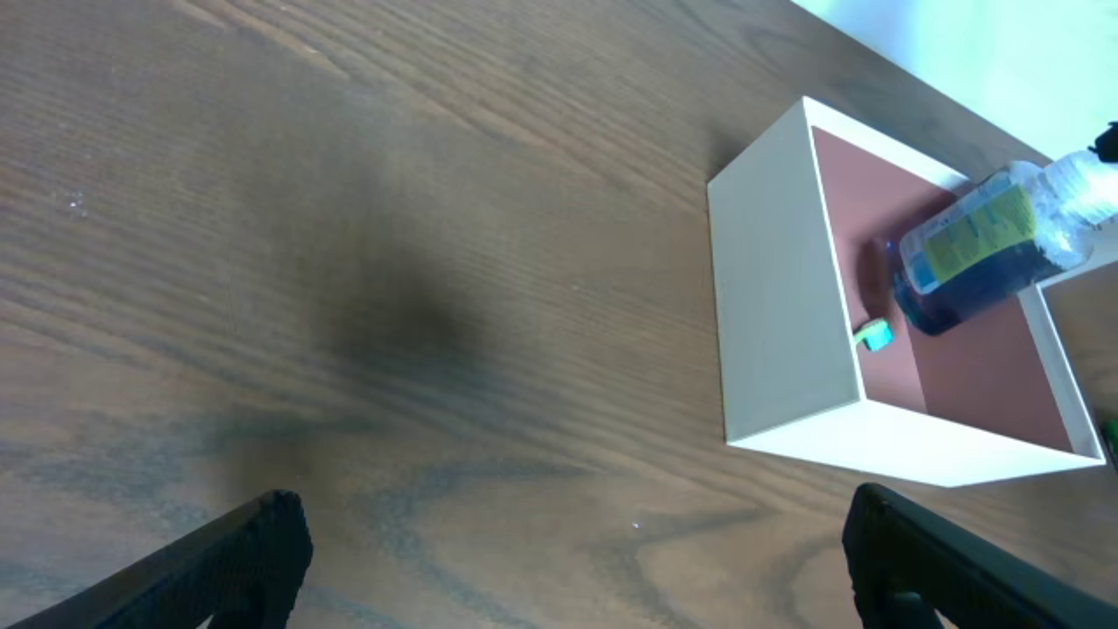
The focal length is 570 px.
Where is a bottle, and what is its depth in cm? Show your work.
Location: (1007, 238)
Edge pixels: (990, 179), (1040, 280)
Span in pixels = √((1040 − 990)² + (280 − 179)²) = 113 px
Physical span ≈ 6.9 cm
Depth = focal length × physical span ÷ span in pixels = 570 × 6.9 ÷ 113 = 34.8 cm
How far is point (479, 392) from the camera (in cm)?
27.0
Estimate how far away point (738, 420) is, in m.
0.321
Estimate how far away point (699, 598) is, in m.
0.277
